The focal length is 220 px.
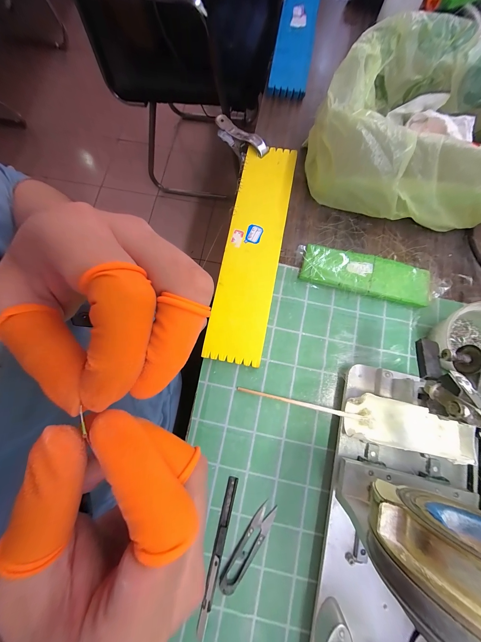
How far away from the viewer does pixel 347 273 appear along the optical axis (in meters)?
0.310

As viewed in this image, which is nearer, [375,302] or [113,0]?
[375,302]

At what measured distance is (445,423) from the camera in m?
0.251

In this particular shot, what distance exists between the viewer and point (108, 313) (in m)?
0.072

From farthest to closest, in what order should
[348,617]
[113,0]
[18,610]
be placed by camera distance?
[113,0], [348,617], [18,610]

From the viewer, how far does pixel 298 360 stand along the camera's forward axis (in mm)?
300

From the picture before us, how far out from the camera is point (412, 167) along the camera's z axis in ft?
0.850

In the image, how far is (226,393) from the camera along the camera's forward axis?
29.2 centimetres

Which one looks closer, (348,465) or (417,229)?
(348,465)

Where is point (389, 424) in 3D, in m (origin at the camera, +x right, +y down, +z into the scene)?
(0.181, 0.125, 0.262)

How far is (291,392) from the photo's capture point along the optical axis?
0.291 meters

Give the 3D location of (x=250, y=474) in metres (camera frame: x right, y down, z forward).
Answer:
(0.013, 0.195, 0.274)

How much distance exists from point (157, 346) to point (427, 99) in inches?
18.26

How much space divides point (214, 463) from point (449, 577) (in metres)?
0.222

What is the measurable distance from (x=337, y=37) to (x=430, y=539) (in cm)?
76.1

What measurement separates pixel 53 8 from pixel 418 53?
2340 mm

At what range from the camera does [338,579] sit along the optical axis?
235 mm

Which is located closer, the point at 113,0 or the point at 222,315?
the point at 222,315

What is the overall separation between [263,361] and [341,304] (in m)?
0.139

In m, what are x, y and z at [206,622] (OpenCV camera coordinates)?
(-0.038, 0.337, 0.241)

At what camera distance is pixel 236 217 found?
32.6 centimetres

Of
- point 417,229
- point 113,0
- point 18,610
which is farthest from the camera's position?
point 113,0

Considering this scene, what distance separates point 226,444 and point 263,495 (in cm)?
7.6
